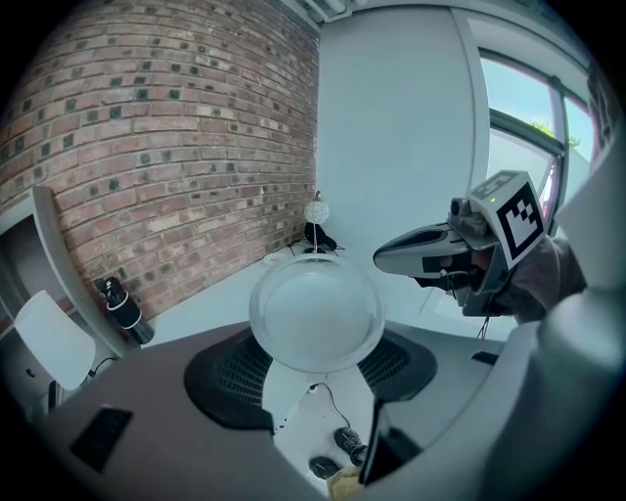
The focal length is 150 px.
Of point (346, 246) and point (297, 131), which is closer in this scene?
point (297, 131)

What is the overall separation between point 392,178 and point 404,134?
0.922ft

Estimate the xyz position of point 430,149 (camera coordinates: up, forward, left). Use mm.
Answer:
(568, 607, -673)

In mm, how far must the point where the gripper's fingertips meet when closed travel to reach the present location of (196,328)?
575

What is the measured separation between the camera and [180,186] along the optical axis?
40.1 cm

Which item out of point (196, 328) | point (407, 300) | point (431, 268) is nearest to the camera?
point (431, 268)

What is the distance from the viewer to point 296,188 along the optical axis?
37.25 inches

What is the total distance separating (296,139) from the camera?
795 mm

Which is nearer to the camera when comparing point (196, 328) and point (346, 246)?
point (196, 328)

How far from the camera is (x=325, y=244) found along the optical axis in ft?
3.368

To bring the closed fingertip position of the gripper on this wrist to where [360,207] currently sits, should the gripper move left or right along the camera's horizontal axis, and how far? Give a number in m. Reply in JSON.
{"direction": "right", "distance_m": 0.323}

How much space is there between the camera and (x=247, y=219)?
2.314 ft

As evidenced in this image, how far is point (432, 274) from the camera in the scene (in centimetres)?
12.4

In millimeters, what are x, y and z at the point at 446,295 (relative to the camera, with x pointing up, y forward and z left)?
(-412, 1015, -1195)

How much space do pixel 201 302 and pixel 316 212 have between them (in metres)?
0.655

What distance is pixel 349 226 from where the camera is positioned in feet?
3.471

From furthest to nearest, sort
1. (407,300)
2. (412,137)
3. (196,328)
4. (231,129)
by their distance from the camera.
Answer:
(407,300), (412,137), (231,129), (196,328)

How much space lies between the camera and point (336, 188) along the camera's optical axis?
1013mm

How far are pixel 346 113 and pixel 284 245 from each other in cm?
100.3

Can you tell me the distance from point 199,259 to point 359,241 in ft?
3.216

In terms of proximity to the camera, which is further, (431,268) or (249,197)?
(249,197)

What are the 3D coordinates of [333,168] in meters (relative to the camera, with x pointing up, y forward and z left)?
(0.576, 0.976, -0.148)

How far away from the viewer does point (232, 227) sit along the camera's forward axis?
0.641 meters

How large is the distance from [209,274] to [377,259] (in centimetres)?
70.6

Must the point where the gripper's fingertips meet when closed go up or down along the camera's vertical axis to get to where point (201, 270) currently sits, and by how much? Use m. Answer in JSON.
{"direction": "down", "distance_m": 0.043}

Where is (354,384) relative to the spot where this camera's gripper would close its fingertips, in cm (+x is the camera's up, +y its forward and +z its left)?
(-30.3, 19.0, -10.3)

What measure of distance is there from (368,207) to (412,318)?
96.9cm
